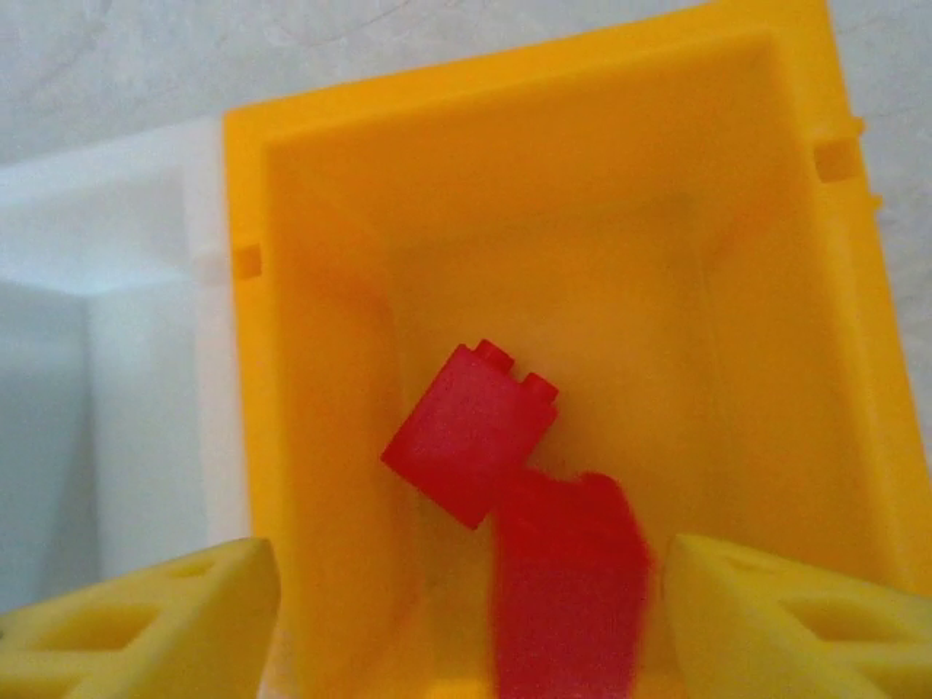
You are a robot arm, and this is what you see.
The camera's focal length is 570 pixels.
Measured sideways from the fingers, the position of the orange bin at (293,293) is 37 millimeters to the left.
Along where the gripper points, the separation between its tips and the orange bin at (293,293) is 48 millimeters.
In my own camera frame, to point at the orange bin at (293,293) I have to go up.
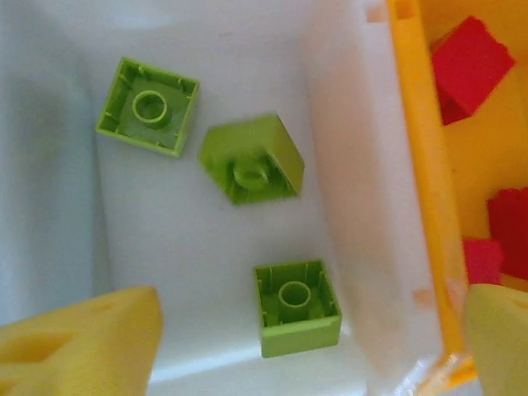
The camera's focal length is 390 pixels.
Measured sideways from the fingers, the position of the white bin at (356,207) is 17 millimeters to the right.
Along where the gripper points, the separation between its tips and the white bin at (356,207) is 55 millimeters.
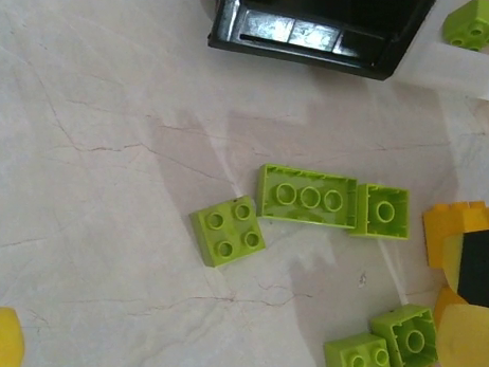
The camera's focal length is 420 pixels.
Measured sideways from the fingers, the position of the long green brick at (308,196) is 50 millimeters to the right.
Along where the gripper points, the separation between its tips and the long green brick at (308,196) is 155 millimeters.
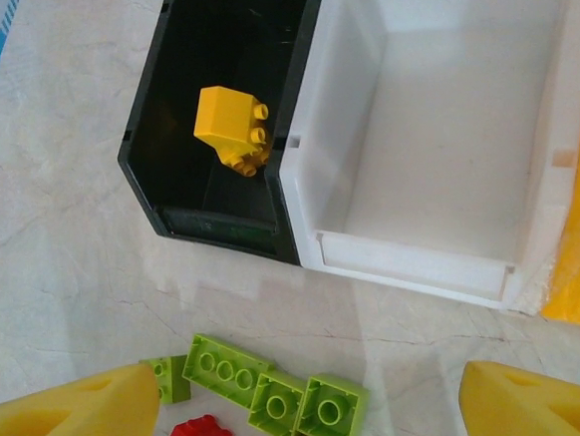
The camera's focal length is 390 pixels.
Measured sideways from the fingers, the position of the white bin at (416,259) is 54 millimeters to the right.
Along where the gripper points, the separation between its tips and the white bin at (416,259) is 99 millimeters.
